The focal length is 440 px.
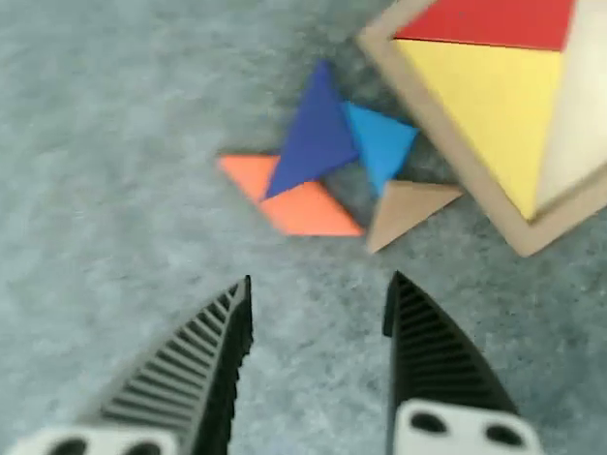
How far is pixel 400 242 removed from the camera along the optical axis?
0.646 ft

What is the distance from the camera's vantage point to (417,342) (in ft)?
0.317

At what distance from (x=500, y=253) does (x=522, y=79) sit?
72 mm

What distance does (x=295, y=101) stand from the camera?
19.1 cm

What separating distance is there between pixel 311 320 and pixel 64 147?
0.141 meters

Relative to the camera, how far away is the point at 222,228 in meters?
0.202

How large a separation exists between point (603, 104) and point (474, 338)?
112 mm

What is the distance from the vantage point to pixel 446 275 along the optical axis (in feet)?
0.649

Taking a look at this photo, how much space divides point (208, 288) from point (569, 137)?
0.555 ft

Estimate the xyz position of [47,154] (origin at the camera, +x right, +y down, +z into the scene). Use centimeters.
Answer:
(-12.1, -3.5, 20.6)

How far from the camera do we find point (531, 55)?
17.8cm

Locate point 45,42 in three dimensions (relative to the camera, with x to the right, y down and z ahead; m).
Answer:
(-0.117, -0.084, 0.197)

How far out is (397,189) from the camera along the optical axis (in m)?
0.184

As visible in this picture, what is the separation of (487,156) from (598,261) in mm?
68

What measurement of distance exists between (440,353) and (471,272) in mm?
114

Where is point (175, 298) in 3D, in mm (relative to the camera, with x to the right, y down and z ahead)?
(-61, 34, 210)

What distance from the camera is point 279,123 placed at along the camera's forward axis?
0.192 metres

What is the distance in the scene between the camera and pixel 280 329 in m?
0.208
